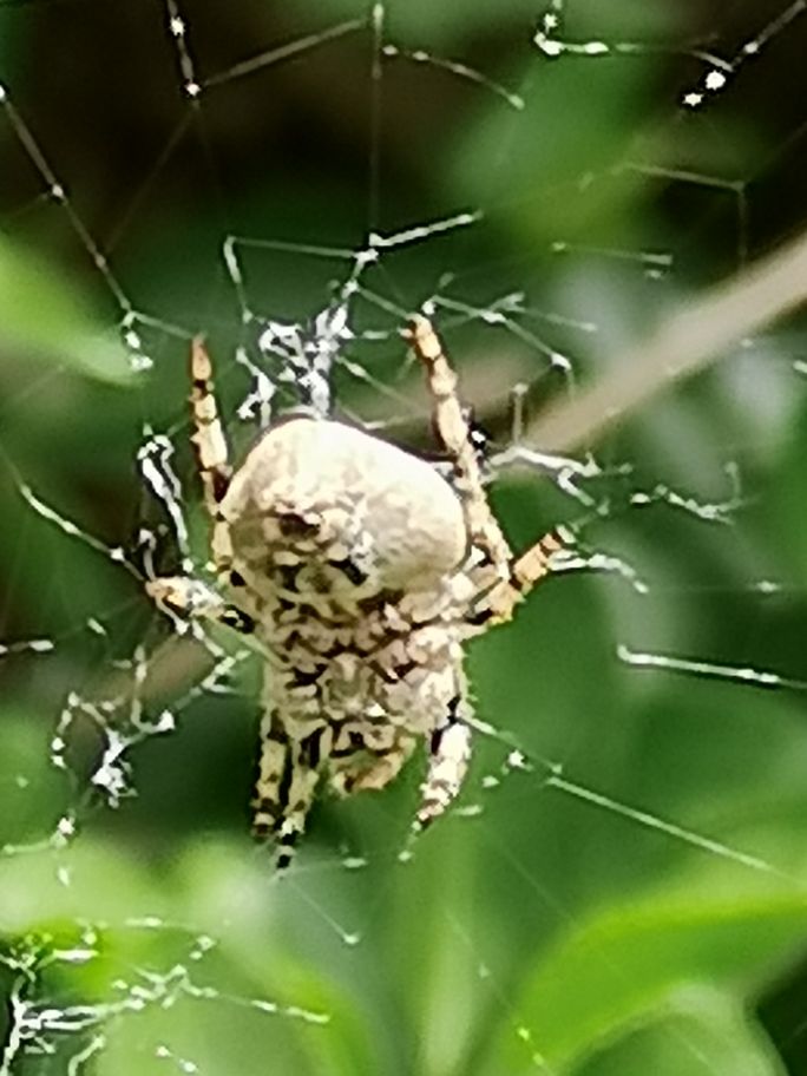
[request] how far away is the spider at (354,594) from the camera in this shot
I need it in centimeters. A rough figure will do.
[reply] About 10 cm from the camera.
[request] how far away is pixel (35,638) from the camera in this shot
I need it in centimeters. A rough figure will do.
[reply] About 14 cm from the camera.
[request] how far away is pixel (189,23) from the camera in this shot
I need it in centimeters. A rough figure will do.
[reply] About 14 cm from the camera.
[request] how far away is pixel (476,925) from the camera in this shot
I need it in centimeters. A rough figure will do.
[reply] About 12 cm from the camera.
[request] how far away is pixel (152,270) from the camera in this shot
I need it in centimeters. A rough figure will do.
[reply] About 13 cm from the camera.
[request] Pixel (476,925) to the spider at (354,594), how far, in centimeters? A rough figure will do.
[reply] I get 2 cm.
